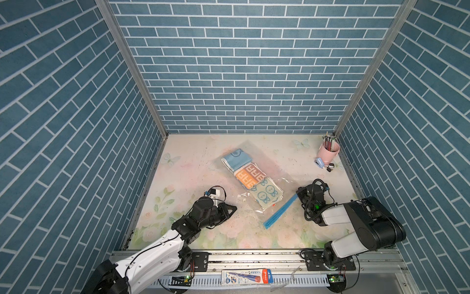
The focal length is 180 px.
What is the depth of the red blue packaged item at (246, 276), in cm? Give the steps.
Actual size ≈ 20.6 cm
Opposite edges: (220, 277), (272, 275)
Apparent size = √((272 - 220)² + (277 - 275)²) = 52 px
Distance from the camera = focal length × actual size / apparent size = 180 × 20.6 / 52 = 71.3 cm
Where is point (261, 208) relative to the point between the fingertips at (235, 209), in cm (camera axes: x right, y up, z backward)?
12.2, -2.1, -7.0
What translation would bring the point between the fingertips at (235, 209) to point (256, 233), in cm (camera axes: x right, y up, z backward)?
9.4, -12.0, -2.0
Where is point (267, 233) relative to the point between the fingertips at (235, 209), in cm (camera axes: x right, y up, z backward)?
14.5, -12.0, -1.9
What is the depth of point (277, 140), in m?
1.217
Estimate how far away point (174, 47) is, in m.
0.847
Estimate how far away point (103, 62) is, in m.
0.735
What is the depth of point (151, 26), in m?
0.782
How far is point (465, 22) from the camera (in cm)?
54.3
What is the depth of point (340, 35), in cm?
80.9
